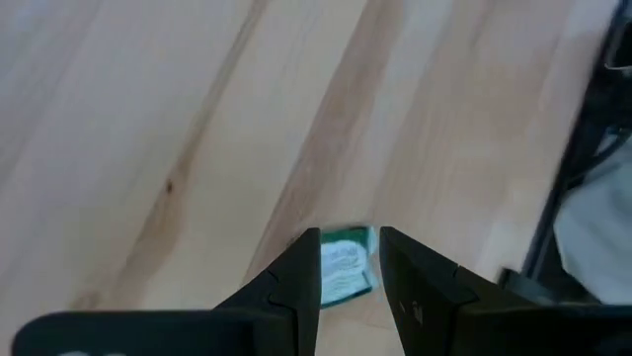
1. How far ahead, along the approach direction, is the packet at (345, 269) from the gripper fingers?
Options: 0.9 cm | 4.1 cm | 1.9 cm
4.1 cm
2. In the camera's picture, would you move the gripper up or down to point at the packet at (345, 269)?
Options: up | down
down
